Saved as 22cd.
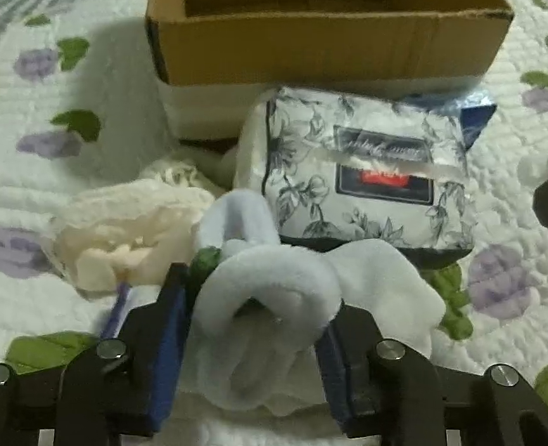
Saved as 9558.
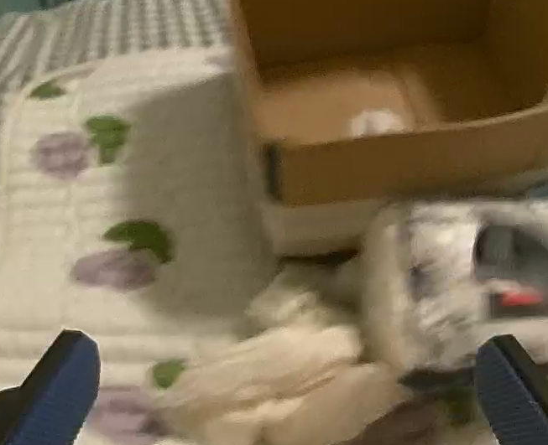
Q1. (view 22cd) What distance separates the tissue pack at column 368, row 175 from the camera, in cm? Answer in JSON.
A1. {"answer_cm": 16.7}

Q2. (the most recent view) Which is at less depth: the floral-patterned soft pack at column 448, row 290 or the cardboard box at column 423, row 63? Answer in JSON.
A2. {"answer": "floral-patterned soft pack"}

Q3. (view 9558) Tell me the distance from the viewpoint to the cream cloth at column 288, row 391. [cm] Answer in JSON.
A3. {"answer_cm": 20.5}

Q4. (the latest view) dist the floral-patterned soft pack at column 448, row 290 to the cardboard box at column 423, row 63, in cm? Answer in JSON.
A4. {"answer_cm": 24.3}

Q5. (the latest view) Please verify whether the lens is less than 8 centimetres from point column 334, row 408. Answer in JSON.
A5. {"answer": false}

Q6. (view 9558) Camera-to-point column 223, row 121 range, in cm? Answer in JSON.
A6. {"answer_cm": 35.6}

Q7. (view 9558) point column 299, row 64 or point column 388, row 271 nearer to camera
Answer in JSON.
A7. {"answer": "point column 388, row 271"}

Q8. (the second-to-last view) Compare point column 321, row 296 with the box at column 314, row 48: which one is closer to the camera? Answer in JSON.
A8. {"answer": "point column 321, row 296"}

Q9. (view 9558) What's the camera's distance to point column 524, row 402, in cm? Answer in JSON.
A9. {"answer_cm": 8.6}

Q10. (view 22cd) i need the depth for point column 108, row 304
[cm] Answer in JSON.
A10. {"answer_cm": 17.1}

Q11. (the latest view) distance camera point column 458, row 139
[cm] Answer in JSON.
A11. {"answer_cm": 22.8}

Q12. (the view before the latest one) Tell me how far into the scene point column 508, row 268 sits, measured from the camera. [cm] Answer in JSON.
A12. {"answer_cm": 20.0}

